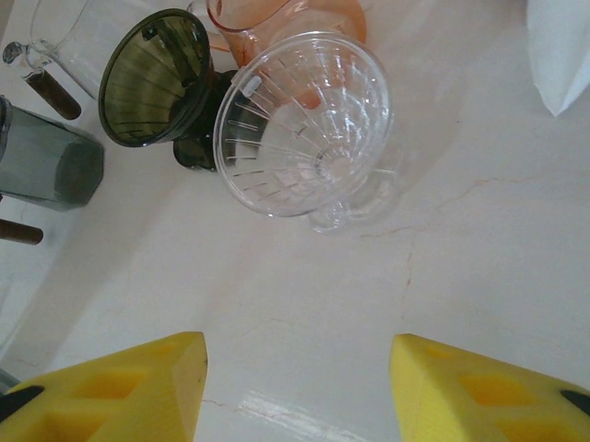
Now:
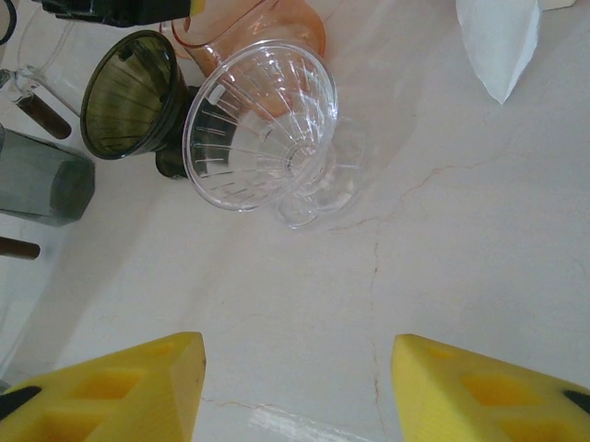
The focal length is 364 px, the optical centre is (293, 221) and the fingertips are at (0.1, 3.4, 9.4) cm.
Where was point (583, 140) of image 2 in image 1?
out of view
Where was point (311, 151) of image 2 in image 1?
[343, 151]
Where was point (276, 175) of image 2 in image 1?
[306, 176]
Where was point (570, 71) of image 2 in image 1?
out of view
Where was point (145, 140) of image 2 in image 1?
[170, 130]
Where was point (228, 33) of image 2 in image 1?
[269, 20]
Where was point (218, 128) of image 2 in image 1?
[251, 123]
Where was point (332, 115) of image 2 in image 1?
[384, 119]
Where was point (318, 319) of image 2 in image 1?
[342, 328]
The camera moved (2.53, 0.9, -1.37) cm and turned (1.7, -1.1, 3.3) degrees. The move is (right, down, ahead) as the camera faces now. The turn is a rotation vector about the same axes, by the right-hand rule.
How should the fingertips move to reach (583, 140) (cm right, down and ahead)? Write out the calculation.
In image 1: out of view, so can't triangulate
Depth by eye ≈ 20.3 cm
Right of the camera ≈ 16.4 cm
Down from the camera ≈ -4.6 cm
From the fingertips = (right, down, depth) - fingertips = (16.4, -4.6, 20.3) - (0.1, 3.4, 9.4) = (16.3, -8.0, 10.9) cm
Would the fingertips close on that exact spot? no
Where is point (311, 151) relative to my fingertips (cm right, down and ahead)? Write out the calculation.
In image 1: (343, 151)
Lens distortion: small
With the camera's turn undone = (343, 151) rotated by (-1.7, 1.1, -3.3) degrees = (346, 159)
Shift in x = 346 - 311 = 35 px
Pixels from centre = 346 - 293 = 53 px
Depth = (focal length * move right - pixels from centre * move ahead) / shift = (364 * 2.53 - 53 * (-1.37)) / 35 = (920.92 - (-72.61)) / 35 = 993.53 / 35 = 28.4 cm
Right of the camera = (x - centre x) * depth / focal length = (311 - 293) * 28.4 / 364 = 1.4 cm
Down from the camera = (y - centre y) * depth / focal length = (151 - 221) * 28.4 / 364 = -5.5 cm
From the fingertips = (right, down, depth) - fingertips = (1.4, -5.5, 28.4) - (0.1, 3.4, 9.4) = (1.3, -8.9, 19.0) cm
Would the fingertips close on that exact spot? no
